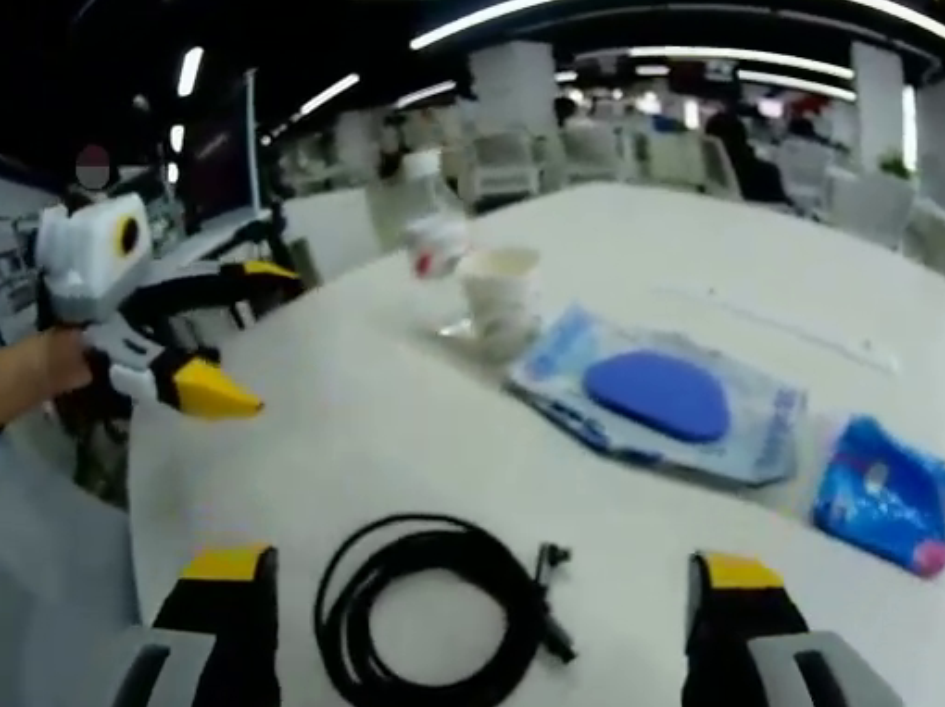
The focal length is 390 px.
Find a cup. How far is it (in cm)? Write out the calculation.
Location: (497, 278)
Edges: (468, 304), (539, 302)
Size in pixels = √((539 − 468)² + (304 − 302)²) = 71 px
Real size ≈ 5.5 cm
Depth = focal length × real size / size in pixels = 390 × 5.5 / 71 = 30.2 cm
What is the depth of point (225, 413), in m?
0.17
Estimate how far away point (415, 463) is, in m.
0.26
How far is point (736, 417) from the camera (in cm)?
21.9
